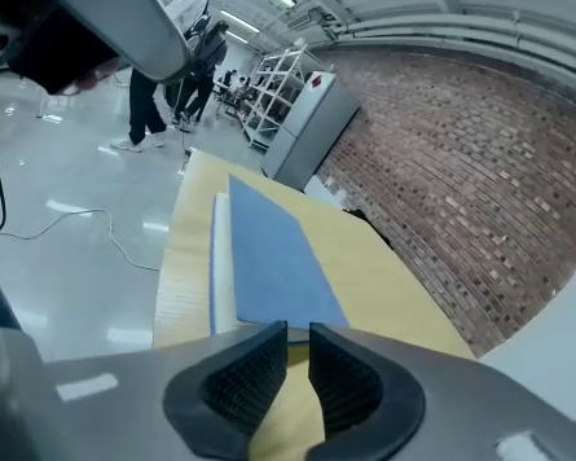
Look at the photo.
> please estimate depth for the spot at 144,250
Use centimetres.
463.3
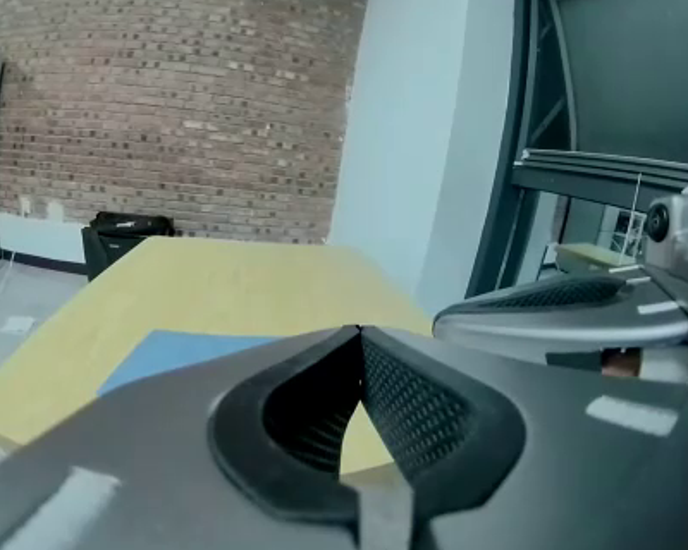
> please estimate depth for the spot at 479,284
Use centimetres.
417.9
